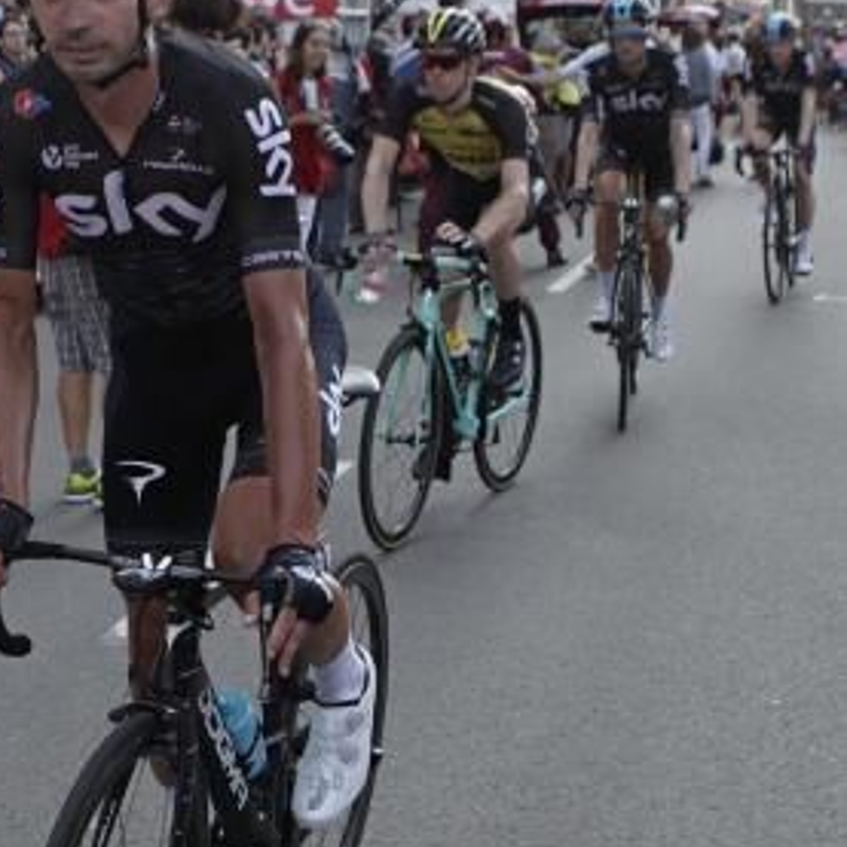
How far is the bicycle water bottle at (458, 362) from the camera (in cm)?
832.0
